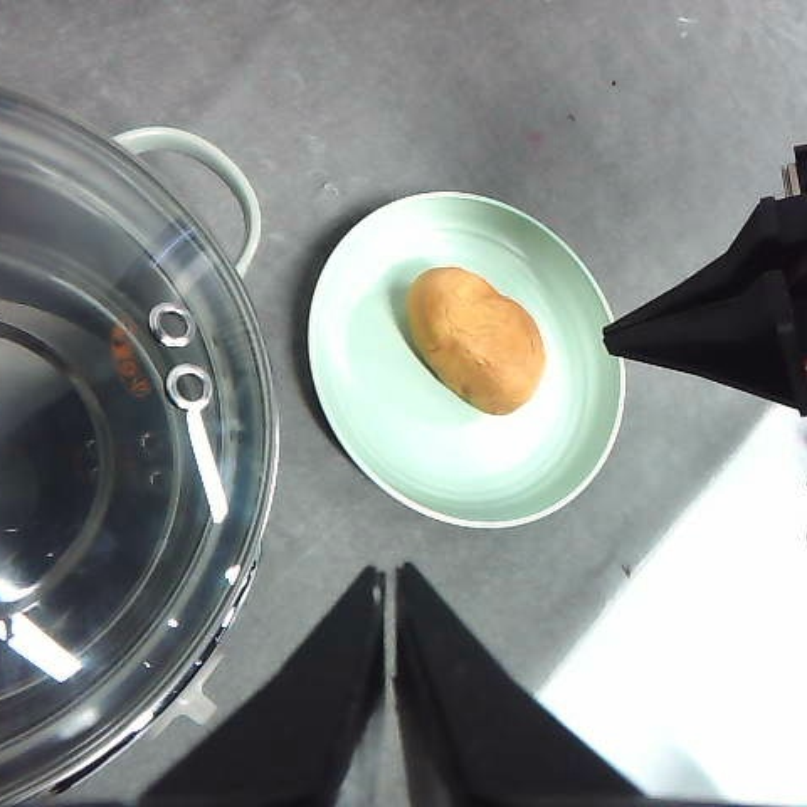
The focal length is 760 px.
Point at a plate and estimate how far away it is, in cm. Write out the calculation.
Position in the image: (466, 466)
Edges: (426, 194), (504, 525)
Span in the image = √((504 − 426)² + (525 − 194)²) = 340 px
Physical span ≈ 20.3 cm
Depth = focal length × physical span / span in the image = 760 × 20.3 / 340 = 45.4 cm
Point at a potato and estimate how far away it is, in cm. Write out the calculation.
Position in the image: (473, 335)
Edges: (408, 291), (536, 384)
Span in the image = √((536 − 408)² + (384 − 291)²) = 158 px
Physical span ≈ 9.1 cm
Depth = focal length × physical span / span in the image = 760 × 9.1 / 158 = 43.8 cm
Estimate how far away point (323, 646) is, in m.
0.097
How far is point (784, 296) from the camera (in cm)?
25.1
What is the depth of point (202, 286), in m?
0.279
